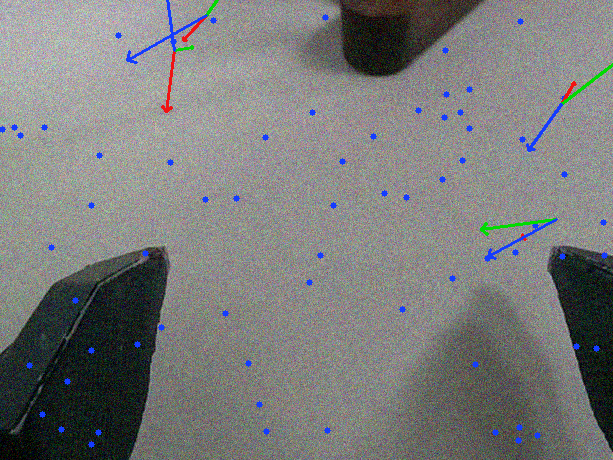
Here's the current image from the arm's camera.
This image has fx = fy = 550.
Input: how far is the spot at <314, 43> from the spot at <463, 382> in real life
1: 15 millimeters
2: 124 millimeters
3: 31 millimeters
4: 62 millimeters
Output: 2
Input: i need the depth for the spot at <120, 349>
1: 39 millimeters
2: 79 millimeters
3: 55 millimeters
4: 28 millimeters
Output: 2
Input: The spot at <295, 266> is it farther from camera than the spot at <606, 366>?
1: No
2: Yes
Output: 2
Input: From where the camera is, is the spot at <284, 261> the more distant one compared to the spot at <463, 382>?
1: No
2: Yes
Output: 2
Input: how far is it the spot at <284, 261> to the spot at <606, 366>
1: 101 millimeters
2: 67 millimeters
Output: 2
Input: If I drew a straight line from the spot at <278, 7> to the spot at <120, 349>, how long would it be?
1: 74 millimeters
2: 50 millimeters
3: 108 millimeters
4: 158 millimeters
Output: 4
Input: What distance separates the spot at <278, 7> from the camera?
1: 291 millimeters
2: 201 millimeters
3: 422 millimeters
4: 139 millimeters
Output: 2
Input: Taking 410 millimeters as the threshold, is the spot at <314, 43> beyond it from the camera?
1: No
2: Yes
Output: 1
